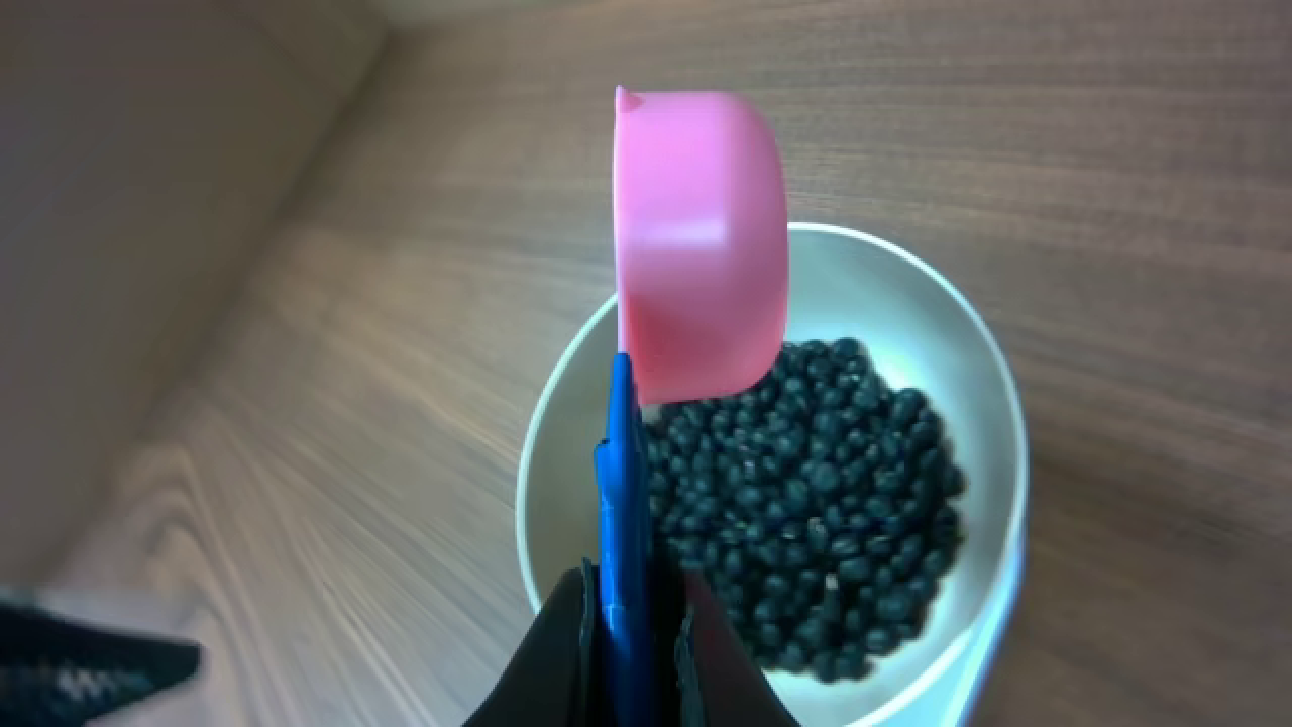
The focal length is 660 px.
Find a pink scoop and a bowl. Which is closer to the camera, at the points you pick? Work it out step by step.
Pink scoop: pixel (701, 235), depth: about 12.1 cm
Bowl: pixel (873, 295), depth: about 22.7 cm
Comparison: 12.1 < 22.7
Answer: pink scoop
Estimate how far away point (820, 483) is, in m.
0.23
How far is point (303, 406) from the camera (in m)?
0.56
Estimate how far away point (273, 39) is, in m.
0.73
